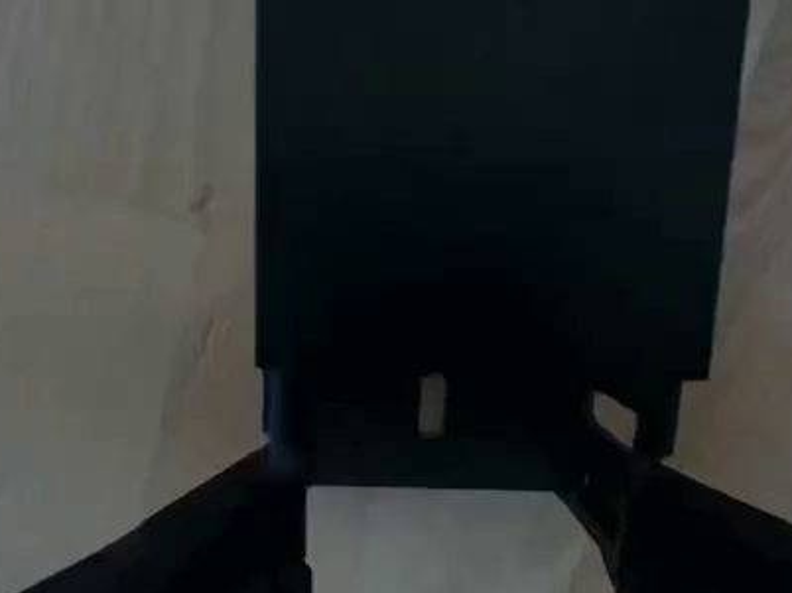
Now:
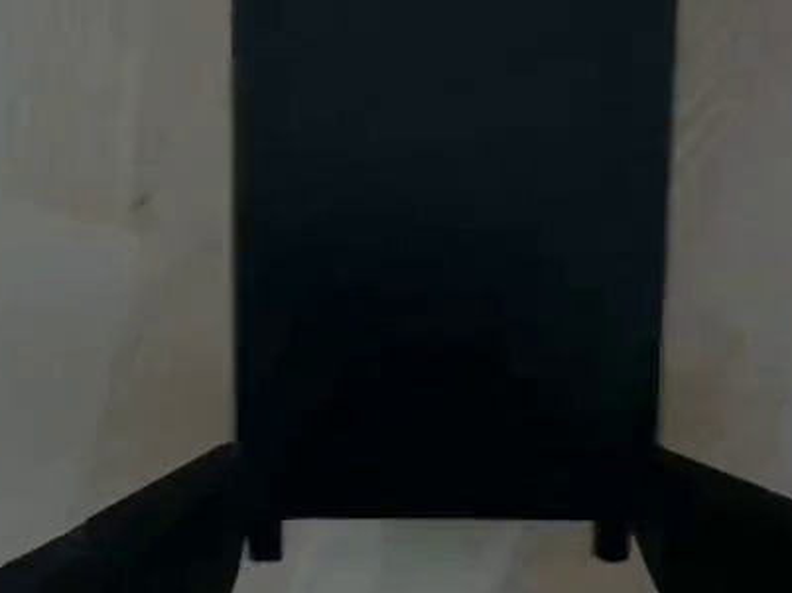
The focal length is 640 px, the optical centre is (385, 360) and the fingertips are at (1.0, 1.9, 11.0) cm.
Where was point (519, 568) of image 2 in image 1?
[574, 564]
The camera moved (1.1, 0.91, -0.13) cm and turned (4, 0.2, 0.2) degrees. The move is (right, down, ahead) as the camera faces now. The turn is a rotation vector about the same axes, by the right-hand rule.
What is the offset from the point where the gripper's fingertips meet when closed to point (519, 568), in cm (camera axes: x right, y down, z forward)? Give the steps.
In image 1: (574, 564)
Lens distortion: small
With the camera's turn undone = (574, 564) rotated by (-4, -0.2, -0.2) degrees = (577, 613)
Disparity in x = 577 − 519 = 58 px
Pixels from centre = 577 − 385 = 192 px
Depth = (focal length × move right − pixels from centre × move ahead) / disparity = (640 × 1.1 − 192 × (-0.13)) / 58 = (704 − (-24.96)) / 58 = 728.96 / 58 = 12.6 cm
Right of the camera = (x − centre x) × depth / focal length = (519 − 385) × 12.6 / 640 = 2.6 cm
Down from the camera = (y − centre y) × depth / focal length = (568 − 360) × 12.6 / 640 = 4.1 cm
Offset = (right, down, depth) − fingertips = (2.6, 4.1, 12.6) − (1.0, 1.9, 11.0) = (1.6, 2.2, 1.6) cm
Between the fingers? no
